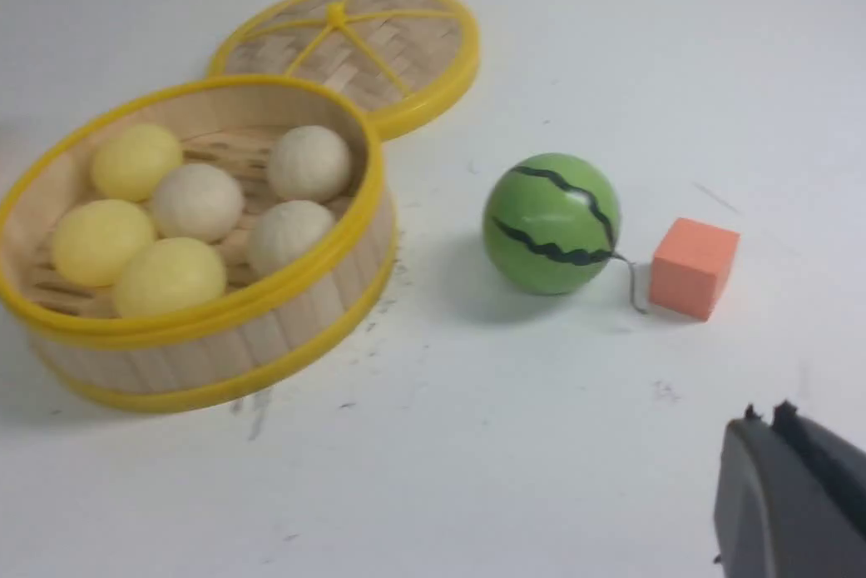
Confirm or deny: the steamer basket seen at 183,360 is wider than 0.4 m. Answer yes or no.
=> no
